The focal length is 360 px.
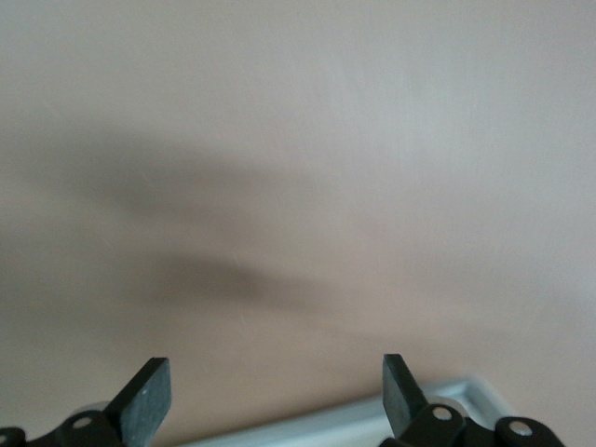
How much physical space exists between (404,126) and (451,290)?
12.7 centimetres

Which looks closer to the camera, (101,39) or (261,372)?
(101,39)

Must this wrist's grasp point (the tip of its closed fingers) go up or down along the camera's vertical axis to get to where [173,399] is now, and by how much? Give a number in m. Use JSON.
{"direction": "down", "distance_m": 0.072}

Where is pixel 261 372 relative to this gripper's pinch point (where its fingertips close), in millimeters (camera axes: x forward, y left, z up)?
(113, 20, -49)

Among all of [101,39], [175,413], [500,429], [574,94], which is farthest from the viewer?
[175,413]

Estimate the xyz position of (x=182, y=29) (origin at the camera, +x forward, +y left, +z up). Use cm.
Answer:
(21.0, 6.9, 11.7)

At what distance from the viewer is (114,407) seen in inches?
4.51

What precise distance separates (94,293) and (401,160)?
0.759ft

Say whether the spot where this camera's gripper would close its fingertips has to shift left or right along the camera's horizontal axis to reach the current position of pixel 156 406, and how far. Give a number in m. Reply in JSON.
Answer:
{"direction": "left", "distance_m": 0.045}

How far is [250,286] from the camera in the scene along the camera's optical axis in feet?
0.847

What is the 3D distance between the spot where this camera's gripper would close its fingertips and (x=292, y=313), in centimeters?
10.2

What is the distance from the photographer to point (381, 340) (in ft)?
0.911

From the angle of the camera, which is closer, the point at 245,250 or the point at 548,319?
the point at 245,250

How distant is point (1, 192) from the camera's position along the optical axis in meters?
0.228

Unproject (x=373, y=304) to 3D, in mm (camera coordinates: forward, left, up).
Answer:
(269, -54, -58)

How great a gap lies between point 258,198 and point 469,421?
175 millimetres

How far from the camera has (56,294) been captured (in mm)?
250

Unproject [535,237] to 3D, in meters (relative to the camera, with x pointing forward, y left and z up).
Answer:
(0.263, -0.172, -0.007)

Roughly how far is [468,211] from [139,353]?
261 mm

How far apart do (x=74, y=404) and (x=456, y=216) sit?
0.319 meters

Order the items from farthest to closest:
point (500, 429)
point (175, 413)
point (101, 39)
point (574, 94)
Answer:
point (175, 413) > point (574, 94) > point (101, 39) > point (500, 429)

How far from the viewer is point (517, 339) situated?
11.30 inches

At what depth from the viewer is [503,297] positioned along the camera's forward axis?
275 millimetres

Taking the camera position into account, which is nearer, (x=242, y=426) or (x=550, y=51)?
(x=550, y=51)

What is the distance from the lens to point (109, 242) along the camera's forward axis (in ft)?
0.795

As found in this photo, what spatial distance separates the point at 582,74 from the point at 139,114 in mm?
285

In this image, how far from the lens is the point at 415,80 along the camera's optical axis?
0.746 feet
